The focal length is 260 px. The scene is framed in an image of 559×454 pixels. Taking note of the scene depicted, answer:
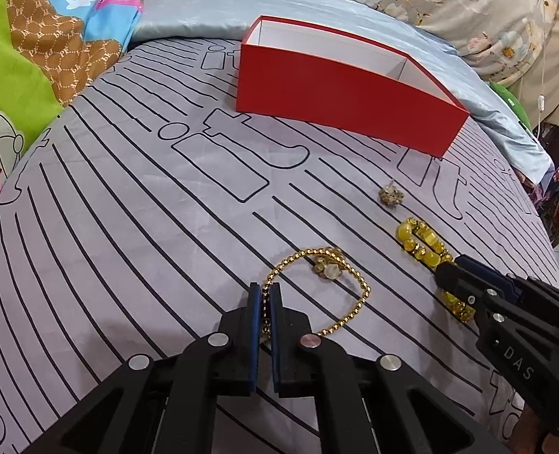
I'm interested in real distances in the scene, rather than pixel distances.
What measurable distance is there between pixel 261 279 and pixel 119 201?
4.02 inches

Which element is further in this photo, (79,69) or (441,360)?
(79,69)

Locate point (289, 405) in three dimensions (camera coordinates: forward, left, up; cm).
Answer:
(10.0, -0.6, -8.4)

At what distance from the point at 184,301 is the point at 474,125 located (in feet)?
1.789

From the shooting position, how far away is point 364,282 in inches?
5.60

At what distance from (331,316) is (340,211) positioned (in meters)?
0.072

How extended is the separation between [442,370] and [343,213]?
0.126 metres

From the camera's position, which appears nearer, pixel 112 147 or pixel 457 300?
pixel 457 300

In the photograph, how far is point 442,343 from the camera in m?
0.128

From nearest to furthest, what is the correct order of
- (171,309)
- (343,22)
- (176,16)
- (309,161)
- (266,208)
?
(171,309), (266,208), (309,161), (176,16), (343,22)

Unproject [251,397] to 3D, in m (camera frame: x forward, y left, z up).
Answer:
(0.099, 0.012, -0.078)

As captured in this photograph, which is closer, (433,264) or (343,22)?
(433,264)

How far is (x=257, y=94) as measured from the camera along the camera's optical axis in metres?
0.199

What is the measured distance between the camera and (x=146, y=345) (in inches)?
4.03

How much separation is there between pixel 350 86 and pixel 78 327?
9.94 inches

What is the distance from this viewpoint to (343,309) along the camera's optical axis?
13.3 cm

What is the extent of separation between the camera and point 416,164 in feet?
0.729

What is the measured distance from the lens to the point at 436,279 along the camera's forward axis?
15.1 centimetres

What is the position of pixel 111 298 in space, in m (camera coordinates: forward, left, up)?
(0.110, 0.087, -0.038)

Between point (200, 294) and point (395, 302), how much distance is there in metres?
0.111

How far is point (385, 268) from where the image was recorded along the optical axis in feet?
0.499

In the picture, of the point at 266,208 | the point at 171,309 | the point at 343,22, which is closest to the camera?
the point at 171,309

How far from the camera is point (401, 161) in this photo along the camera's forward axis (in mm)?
216
